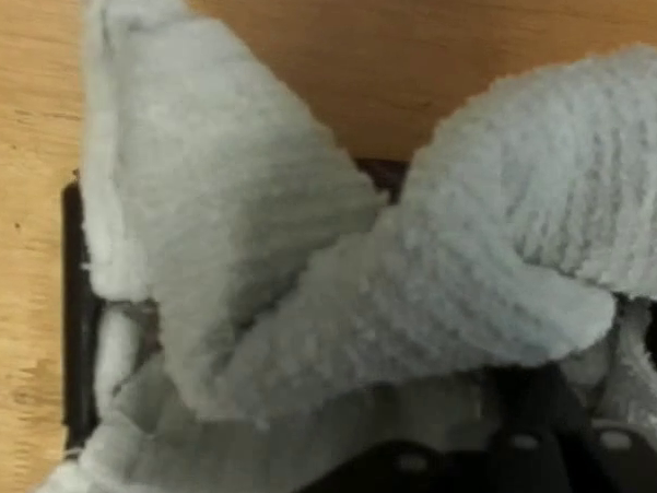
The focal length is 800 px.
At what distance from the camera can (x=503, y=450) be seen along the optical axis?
0.396 ft

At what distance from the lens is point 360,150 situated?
0.951 ft

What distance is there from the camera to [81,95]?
27.8cm

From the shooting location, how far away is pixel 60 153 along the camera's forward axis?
0.923ft

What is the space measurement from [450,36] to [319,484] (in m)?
0.207

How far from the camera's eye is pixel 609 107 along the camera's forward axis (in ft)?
0.455

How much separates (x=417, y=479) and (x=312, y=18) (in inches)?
7.90

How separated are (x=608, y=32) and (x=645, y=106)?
165mm

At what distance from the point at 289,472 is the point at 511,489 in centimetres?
6.5

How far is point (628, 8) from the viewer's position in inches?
11.31

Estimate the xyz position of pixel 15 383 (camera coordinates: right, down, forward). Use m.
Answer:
(-0.113, 0.050, 0.297)

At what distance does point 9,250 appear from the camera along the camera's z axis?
28.7 cm

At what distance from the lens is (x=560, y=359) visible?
0.155m

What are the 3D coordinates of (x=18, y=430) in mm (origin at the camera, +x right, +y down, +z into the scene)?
(-114, 68, 300)

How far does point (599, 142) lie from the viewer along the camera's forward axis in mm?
138

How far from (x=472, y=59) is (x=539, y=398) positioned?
17.4 cm

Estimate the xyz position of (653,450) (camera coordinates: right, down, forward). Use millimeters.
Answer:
(51, 32, 120)
